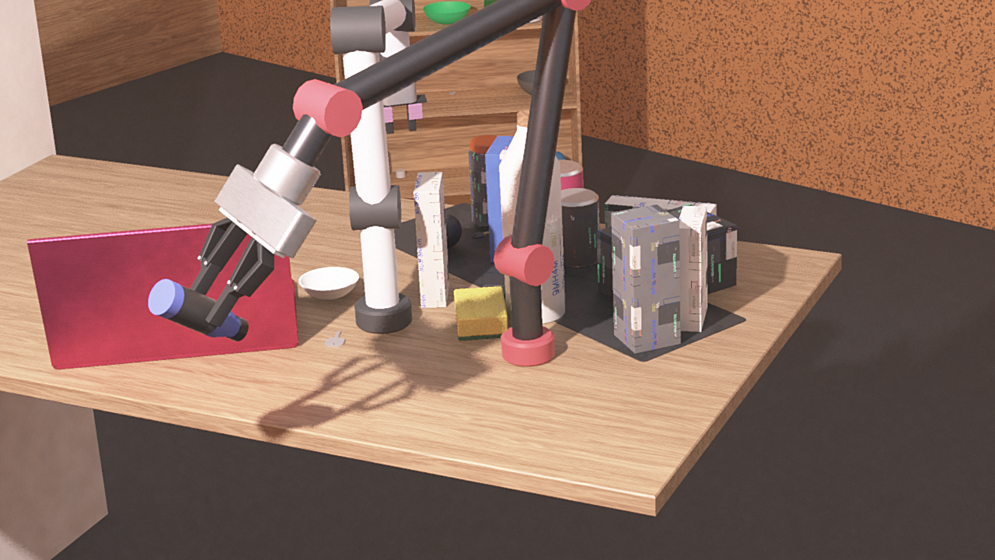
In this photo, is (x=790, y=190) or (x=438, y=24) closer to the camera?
(x=438, y=24)

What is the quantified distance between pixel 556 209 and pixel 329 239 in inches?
21.43

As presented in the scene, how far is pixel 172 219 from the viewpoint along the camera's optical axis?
3.283m

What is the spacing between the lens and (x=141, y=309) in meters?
2.699

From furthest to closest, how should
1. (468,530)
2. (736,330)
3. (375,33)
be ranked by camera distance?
(468,530) → (736,330) → (375,33)

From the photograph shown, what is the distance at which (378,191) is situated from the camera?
2.730m

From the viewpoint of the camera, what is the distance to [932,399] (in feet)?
13.973

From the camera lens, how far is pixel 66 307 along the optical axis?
2681 mm

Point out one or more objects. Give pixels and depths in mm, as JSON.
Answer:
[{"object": "can", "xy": [580, 227], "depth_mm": 2967}, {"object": "sponge", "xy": [480, 313], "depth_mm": 2772}]

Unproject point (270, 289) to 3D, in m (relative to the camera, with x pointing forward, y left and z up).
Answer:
(2.708, 0.323, -0.014)

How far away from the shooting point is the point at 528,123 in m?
2.604

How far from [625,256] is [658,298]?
3.04 inches

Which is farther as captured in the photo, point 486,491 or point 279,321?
point 486,491

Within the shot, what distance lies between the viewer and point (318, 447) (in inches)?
99.69

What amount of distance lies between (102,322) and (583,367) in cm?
68.4

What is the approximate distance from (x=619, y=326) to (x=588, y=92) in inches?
130.13

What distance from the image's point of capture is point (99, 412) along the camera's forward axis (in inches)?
172.86

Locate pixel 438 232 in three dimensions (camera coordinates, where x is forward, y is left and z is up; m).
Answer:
(2.836, 0.087, 0.071)
